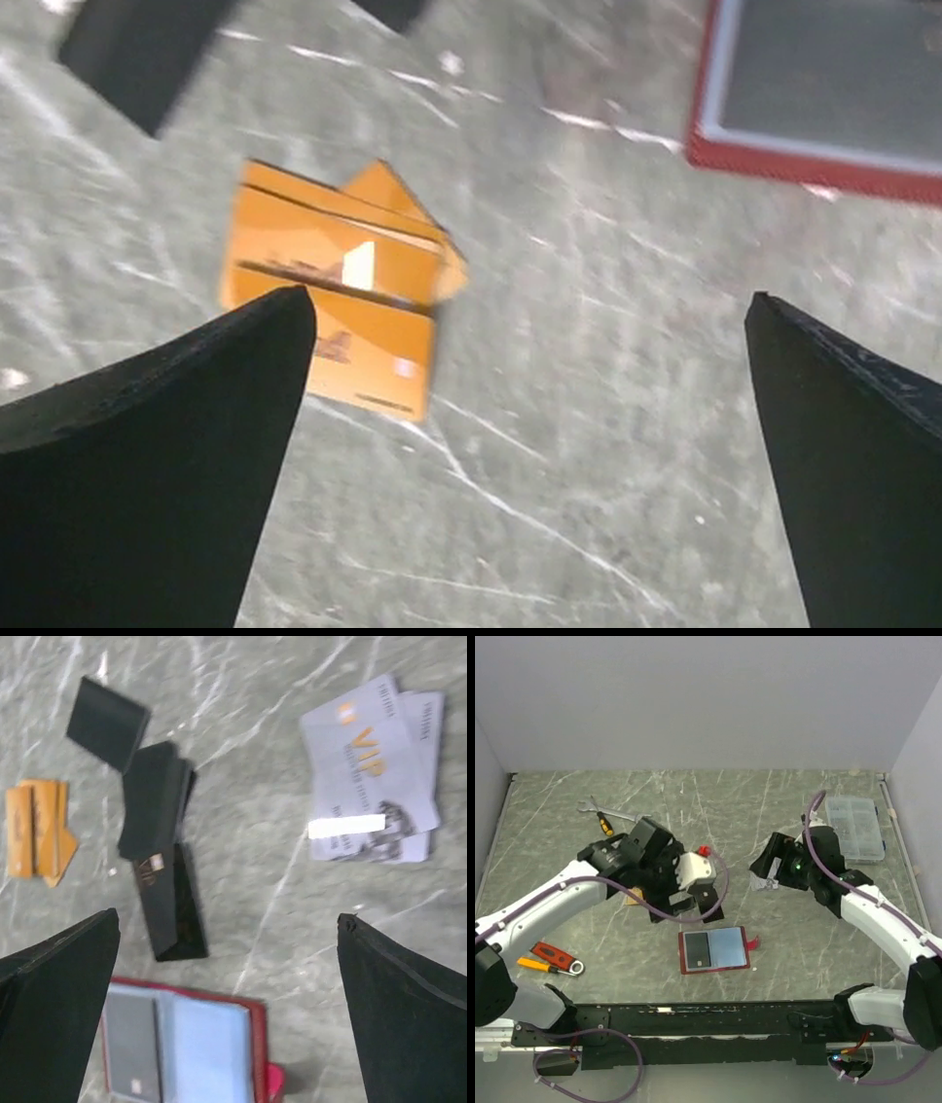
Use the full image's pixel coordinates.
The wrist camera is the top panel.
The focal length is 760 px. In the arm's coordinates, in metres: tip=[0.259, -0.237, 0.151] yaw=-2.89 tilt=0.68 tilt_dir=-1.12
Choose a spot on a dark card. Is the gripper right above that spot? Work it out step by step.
Dark card: at (863, 64)
Spot straight below the gripper: (603, 182)
Gap right in the picture: about 0.086 m
Gap up in the picture: about 0.045 m
Picture right, in the arm's axes = (cos(yaw), sin(yaw)) = (cos(-2.89), sin(-2.89)) = (-0.969, -0.249)
Picture up, in the arm's axes = (-sin(yaw), cos(yaw)) = (0.249, -0.969)
Move = gap right * picture right + gap up * picture up = 0.086 * (-0.969, -0.249) + 0.045 * (0.249, -0.969) = (-0.072, -0.065) m
New position = tip + move = (0.259, -0.237) + (-0.072, -0.065) = (0.187, -0.302) m
Length of the move = sqrt((-0.072)^2 + (-0.065)^2) = 0.097 m
Lined up (within 0.02 m)? 0.097 >= 0.02, so no
